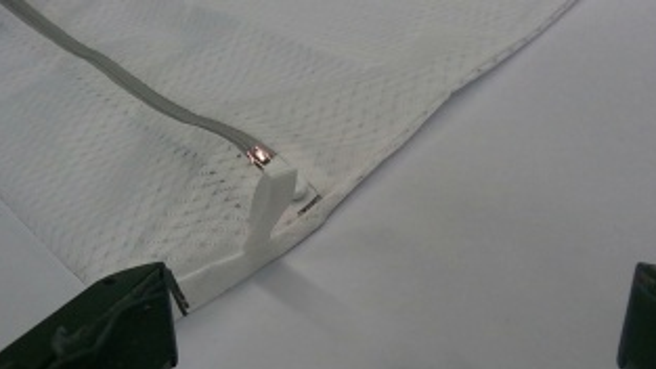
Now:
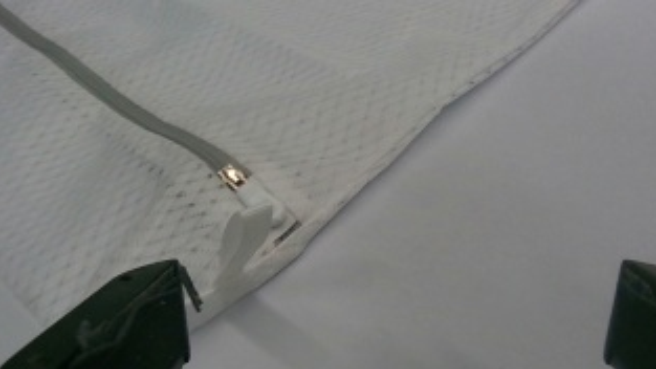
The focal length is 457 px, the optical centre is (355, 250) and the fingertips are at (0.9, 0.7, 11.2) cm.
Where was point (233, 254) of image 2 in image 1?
[261, 217]
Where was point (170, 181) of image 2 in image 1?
[204, 161]
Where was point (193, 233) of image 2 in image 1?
[225, 204]
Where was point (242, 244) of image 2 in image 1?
[269, 205]
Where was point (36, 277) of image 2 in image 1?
[85, 250]
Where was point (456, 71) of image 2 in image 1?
[464, 60]
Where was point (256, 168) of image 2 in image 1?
[281, 149]
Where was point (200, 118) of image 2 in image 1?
[228, 110]
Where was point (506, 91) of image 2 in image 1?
[511, 77]
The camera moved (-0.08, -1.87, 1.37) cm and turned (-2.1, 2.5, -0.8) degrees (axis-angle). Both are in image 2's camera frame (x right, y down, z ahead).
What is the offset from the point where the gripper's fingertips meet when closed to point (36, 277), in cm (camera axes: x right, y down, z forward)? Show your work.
In image 1: (85, 250)
Lens distortion: small
Without the rotation = (85, 250) rotated by (2.1, -2.5, 0.8) degrees = (57, 229)
Parallax in y = 229 - 277 = -48 px
Pixels from centre = 229 - 250 = -21 px
Depth = (focal length * move down - pixels from centre * move ahead) / parallax = (457 * (-1.87) - (-21) * 1.37) / (-48) = (-854.59 - (-28.77)) / (-48) = -825.82 / (-48) = 17.2 cm
Right of the camera = (x - centre x) * depth / focal length = (36 - 355) * 17.2 / 457 = -12.0 cm
Down from the camera = (y - centre y) * depth / focal length = (277 - 250) * 17.2 / 457 = 1.0 cm
Offset = (right, down, depth) - fingertips = (-12.0, 1.0, 17.2) - (0.9, 0.7, 11.2) = (-12.9, 0.3, 6.0) cm
Between the fingers? no
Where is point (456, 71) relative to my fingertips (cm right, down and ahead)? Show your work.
In image 1: (464, 60)
Lens distortion: small
Without the rotation = (464, 60) rotated by (2.1, -2.5, 0.8) degrees = (447, 43)
Parallax in y = 43 - 71 = -28 px
Pixels from centre = 43 - 250 = -207 px
Depth = (focal length * move down - pixels from centre * move ahead) / parallax = (457 * (-1.87) - (-207) * 1.37) / (-28) = (-854.59 - (-283.59)) / (-28) = -571 / (-28) = 20.4 cm
Right of the camera = (x - centre x) * depth / focal length = (456 - 355) * 20.4 / 457 = 4.5 cm
Down from the camera = (y - centre y) * depth / focal length = (71 - 250) * 20.4 / 457 = -8.0 cm
Offset = (right, down, depth) - fingertips = (4.5, -8.0, 20.4) - (0.9, 0.7, 11.2) = (3.6, -8.7, 9.2) cm
Between the fingers? no
